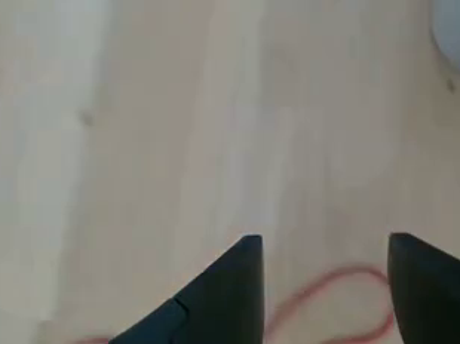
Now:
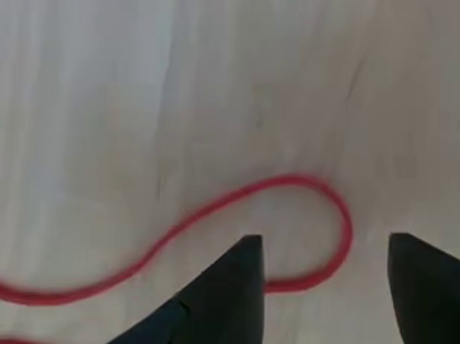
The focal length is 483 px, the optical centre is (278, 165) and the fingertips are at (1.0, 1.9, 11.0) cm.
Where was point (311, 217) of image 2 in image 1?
[371, 296]
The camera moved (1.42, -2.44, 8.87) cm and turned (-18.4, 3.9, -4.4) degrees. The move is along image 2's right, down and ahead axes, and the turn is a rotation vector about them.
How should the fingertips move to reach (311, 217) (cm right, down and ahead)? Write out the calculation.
Same point in image 1: (371, 296)
Lens distortion: small
With the camera's turn undone = (371, 296) rotated by (18.4, -3.9, 4.4) degrees = (330, 143)
Parallax in y = 143 - 217 = -74 px
Pixels from centre = 143 - 165 = -22 px
Depth = (focal length * move down - pixels from centre * move ahead) / parallax = (483 * (-2.44) - (-22) * 8.87) / (-74) = (-1178.52 - (-195.14)) / (-74) = -983.38 / (-74) = 13.3 cm
Right of the camera = (x - centre x) * depth / focal length = (311 - 278) * 13.3 / 483 = 0.9 cm
Down from the camera = (y - centre y) * depth / focal length = (217 - 165) * 13.3 / 483 = 1.4 cm
From the fingertips = (right, down, depth) - fingertips = (0.9, 1.4, 13.3) - (1.0, 1.9, 11.0) = (-0.1, -0.5, 2.3) cm
Would closing now pinch that exact spot? no
